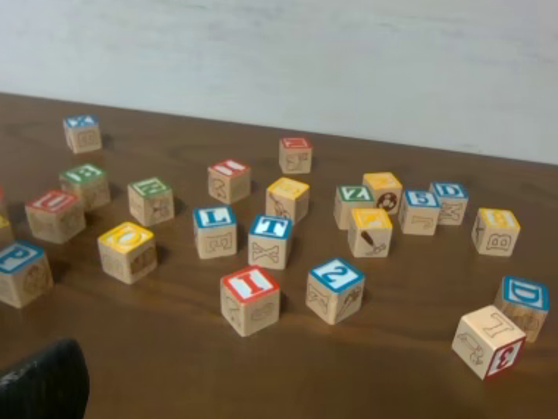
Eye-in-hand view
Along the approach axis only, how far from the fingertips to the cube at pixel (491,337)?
That'd be 16.6 cm.

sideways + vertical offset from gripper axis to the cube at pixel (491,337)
Move 10.5 cm right and 12.5 cm down.

